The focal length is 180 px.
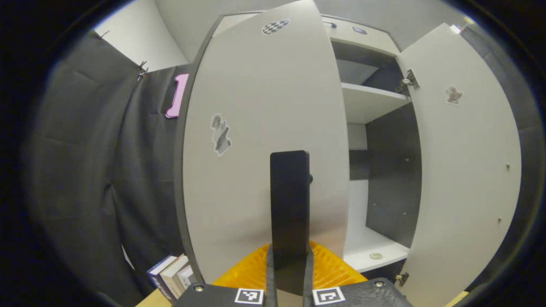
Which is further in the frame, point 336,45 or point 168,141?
point 168,141

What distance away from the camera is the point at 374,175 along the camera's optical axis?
1.381 feet

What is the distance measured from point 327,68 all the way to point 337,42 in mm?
272

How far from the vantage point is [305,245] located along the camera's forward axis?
97mm

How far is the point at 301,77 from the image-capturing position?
6.71 inches

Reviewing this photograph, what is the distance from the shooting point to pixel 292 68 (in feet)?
0.566

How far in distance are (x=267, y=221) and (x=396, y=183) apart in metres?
0.345

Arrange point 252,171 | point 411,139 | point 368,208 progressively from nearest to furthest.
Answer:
point 252,171, point 411,139, point 368,208

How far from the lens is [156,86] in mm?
734

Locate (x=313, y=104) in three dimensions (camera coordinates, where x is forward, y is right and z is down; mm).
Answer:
(166, 40, -57)

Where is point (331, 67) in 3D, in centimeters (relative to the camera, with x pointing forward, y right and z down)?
(17.4, 6.7, -11.9)

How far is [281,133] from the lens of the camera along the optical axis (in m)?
0.161

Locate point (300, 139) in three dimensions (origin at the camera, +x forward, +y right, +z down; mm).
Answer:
(161, 26, -16)

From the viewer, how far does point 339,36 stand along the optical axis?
0.303m

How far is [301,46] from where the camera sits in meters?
0.179

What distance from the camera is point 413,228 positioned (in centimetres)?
23.6

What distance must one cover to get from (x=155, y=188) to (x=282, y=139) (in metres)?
0.778

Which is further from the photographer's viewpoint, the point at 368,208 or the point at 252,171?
the point at 368,208

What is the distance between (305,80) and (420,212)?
34.1 centimetres

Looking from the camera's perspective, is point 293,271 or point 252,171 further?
point 252,171

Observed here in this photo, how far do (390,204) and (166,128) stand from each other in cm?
92.9

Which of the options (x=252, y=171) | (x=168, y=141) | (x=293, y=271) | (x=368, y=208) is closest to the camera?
(x=293, y=271)

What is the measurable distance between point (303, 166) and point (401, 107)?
36.0cm
